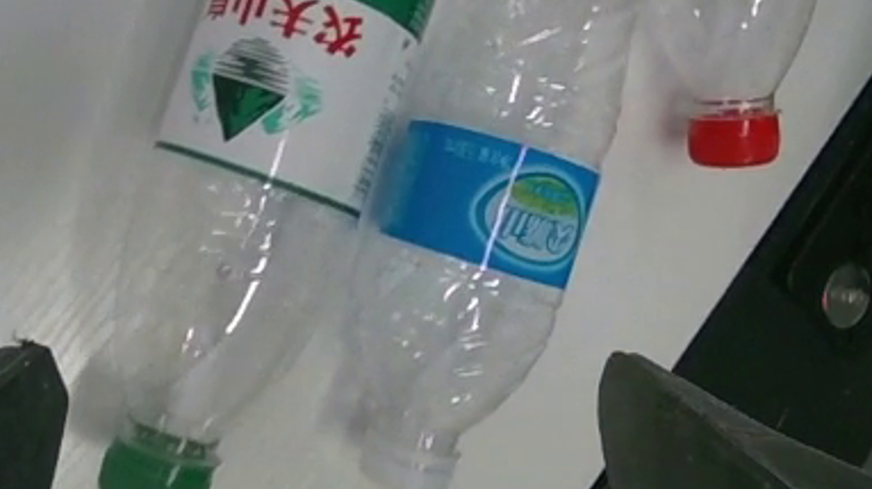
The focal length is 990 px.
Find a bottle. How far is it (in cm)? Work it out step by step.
Location: (274, 133)
Opposite edges: (171, 94), (376, 163)
Apparent size = √((376 - 171)² + (163 - 94)²) = 216 px
Physical size ≈ 5.9 cm
Distance from the camera = focal length × physical size / apparent size = 990 × 5.9 / 216 = 27.0 cm
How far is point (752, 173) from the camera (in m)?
0.416
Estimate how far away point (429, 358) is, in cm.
30.9
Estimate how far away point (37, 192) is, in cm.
29.2
